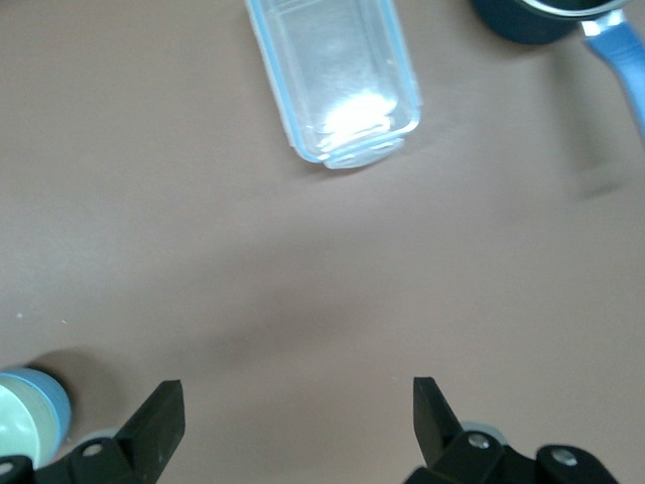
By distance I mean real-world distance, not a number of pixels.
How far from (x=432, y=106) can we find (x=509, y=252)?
20.0cm

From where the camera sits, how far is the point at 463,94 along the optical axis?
456mm

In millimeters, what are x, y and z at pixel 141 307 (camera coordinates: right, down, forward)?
(-237, 82, 502)

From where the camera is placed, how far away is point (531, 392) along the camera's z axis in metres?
0.50

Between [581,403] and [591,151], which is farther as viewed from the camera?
[581,403]

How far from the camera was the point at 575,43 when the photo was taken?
0.44 meters

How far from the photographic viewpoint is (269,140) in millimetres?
470

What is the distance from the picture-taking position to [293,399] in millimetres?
509

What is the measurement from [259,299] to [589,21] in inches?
18.23

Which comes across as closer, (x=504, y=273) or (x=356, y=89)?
(x=356, y=89)

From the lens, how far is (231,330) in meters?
0.50

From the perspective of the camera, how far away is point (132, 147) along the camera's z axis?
1.561 ft

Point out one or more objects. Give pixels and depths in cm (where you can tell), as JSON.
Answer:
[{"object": "blue handle", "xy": [623, 55], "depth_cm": 36.5}, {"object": "clear plastic container", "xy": [336, 82]}]

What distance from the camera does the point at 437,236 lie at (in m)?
0.48

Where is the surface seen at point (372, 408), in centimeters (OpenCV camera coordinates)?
(6.2, 21.5, 50.6)

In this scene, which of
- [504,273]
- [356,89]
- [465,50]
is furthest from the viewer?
[504,273]

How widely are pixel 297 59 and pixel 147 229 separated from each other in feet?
0.90

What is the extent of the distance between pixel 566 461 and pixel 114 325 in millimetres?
534
